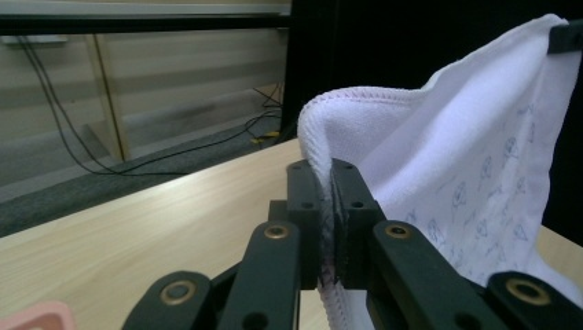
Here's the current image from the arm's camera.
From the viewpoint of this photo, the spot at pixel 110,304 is 296 millimetres away.
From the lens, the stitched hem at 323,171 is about 103 millimetres away.
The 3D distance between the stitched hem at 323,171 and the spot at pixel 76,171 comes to 1550 millimetres.
